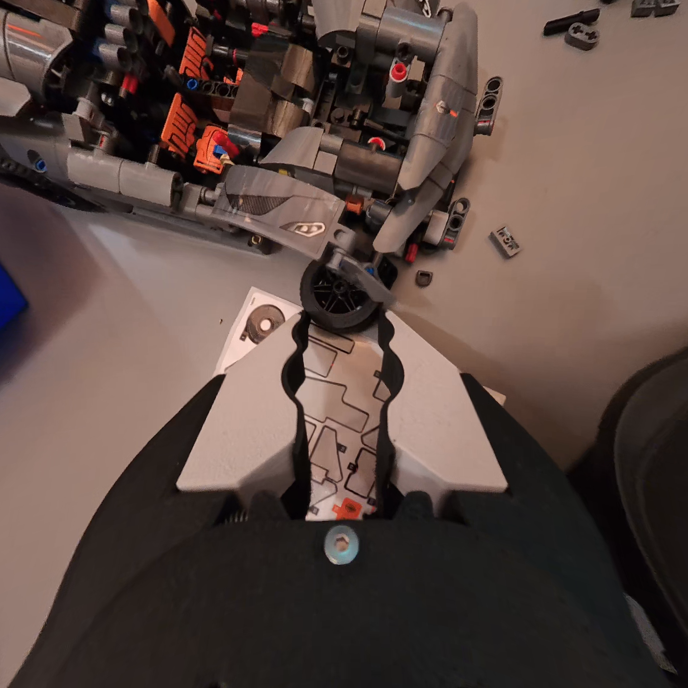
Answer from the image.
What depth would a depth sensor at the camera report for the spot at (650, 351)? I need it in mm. 140 millimetres.
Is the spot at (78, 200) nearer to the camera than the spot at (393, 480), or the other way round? The spot at (393, 480).
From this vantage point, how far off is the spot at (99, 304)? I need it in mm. 178 millimetres.
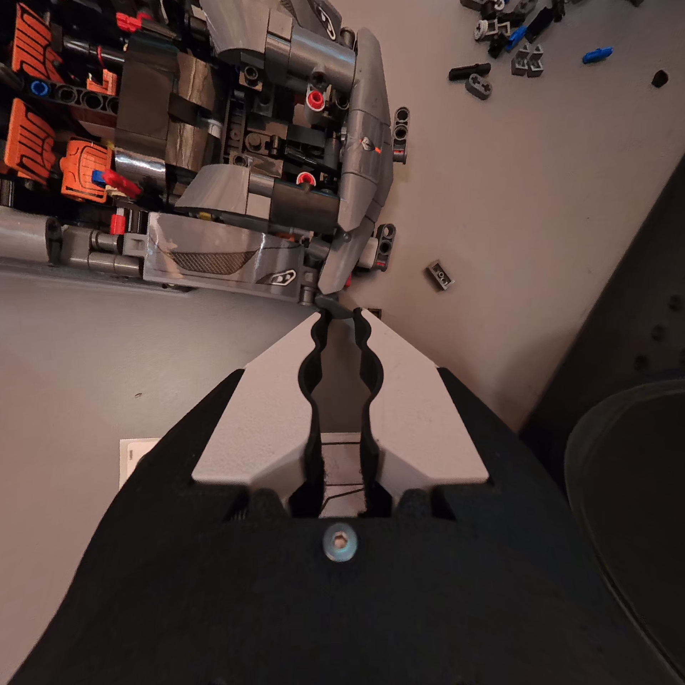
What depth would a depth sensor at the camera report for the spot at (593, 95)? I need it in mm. 182 millimetres.
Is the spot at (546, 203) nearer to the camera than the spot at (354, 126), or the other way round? The spot at (354, 126).
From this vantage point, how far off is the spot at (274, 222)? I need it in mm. 105 millimetres.
